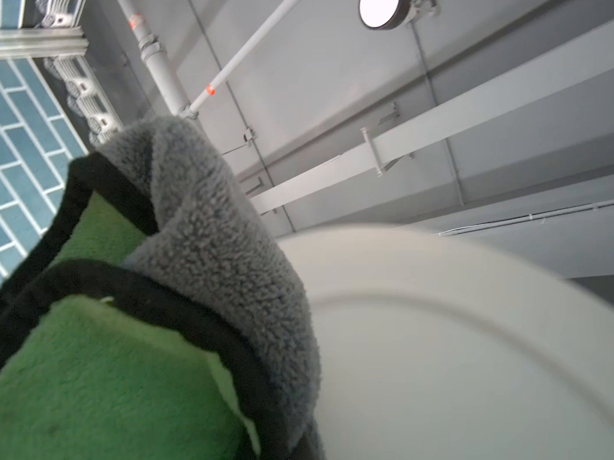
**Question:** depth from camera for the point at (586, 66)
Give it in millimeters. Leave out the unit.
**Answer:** 1333

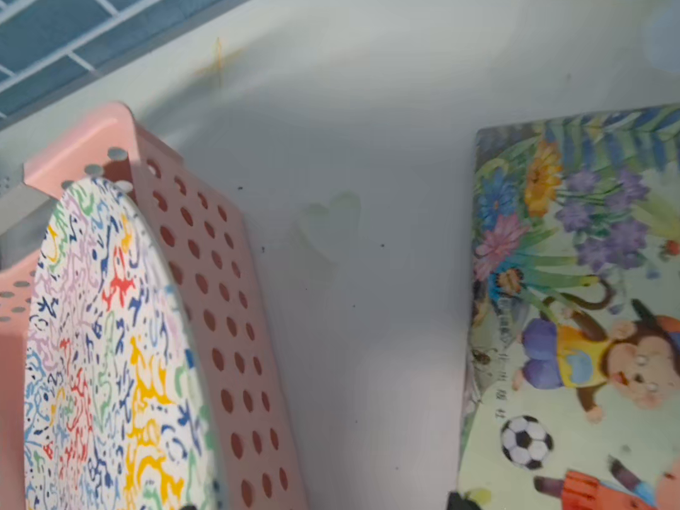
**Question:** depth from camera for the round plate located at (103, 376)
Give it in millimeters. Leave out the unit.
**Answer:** 164

